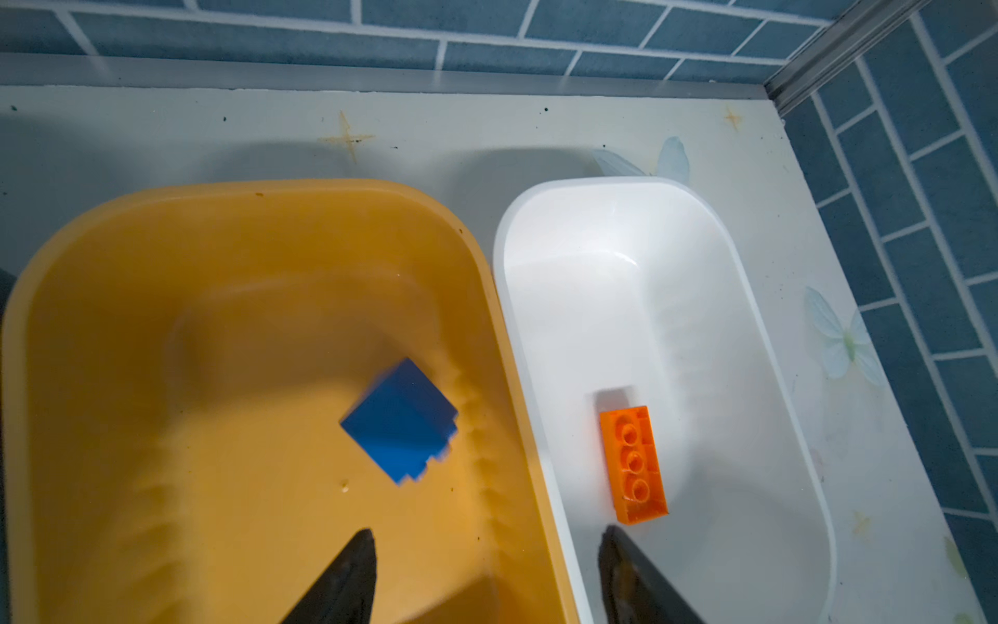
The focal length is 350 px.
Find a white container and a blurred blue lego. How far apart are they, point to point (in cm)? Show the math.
White container: pixel (593, 243), depth ≈ 23.8 cm
Blurred blue lego: pixel (402, 427), depth ≈ 15.6 cm
Gap in the image plane ≈ 14.7 cm
Depth gap = 23.8 - 15.6 = 8.2 cm
Distance = sqrt(gap in the image plane^2 + depth gap^2) = sqrt(14.7^2 + 8.2^2) = 16.8 cm
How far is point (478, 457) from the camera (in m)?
0.19
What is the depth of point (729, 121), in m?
0.35
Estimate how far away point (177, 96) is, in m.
0.20
